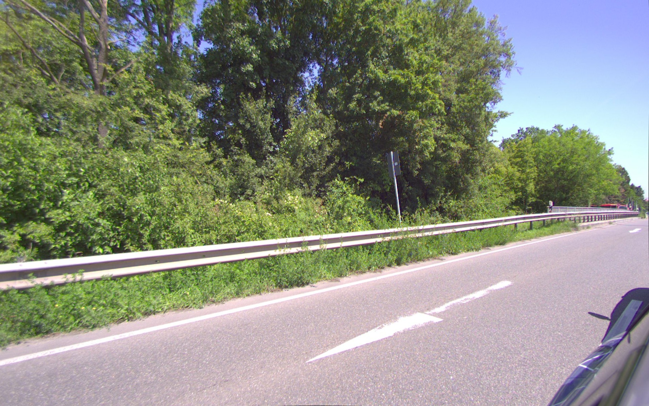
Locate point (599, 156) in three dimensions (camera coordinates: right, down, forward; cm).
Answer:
(4291, -627, 5159)

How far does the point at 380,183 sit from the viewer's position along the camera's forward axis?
13359 mm

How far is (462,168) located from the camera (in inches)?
653

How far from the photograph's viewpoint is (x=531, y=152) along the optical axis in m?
54.0

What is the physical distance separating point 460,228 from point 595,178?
204 feet

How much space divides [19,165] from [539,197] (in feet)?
217

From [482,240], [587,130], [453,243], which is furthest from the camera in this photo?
[587,130]

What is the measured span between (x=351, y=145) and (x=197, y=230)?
7.04 m

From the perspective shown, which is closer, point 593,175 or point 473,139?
point 473,139

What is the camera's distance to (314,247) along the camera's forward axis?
6.55 m

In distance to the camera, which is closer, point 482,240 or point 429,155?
point 482,240

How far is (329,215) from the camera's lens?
10441 millimetres

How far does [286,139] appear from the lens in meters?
13.0

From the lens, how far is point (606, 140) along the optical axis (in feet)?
188

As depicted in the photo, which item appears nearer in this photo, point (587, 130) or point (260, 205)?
point (260, 205)

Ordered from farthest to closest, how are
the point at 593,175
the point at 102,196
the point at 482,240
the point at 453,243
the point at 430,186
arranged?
the point at 593,175 → the point at 430,186 → the point at 482,240 → the point at 453,243 → the point at 102,196

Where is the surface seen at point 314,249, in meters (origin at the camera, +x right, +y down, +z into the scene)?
(-0.10, 0.94, 6.51)

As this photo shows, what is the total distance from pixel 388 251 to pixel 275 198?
3.87 meters

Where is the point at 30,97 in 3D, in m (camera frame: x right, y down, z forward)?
(-6.07, -2.04, 7.02)

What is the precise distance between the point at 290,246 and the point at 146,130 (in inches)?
203

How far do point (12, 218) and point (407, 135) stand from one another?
10768 millimetres

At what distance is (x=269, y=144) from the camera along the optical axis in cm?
1348

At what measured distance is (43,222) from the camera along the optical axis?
5.63 metres
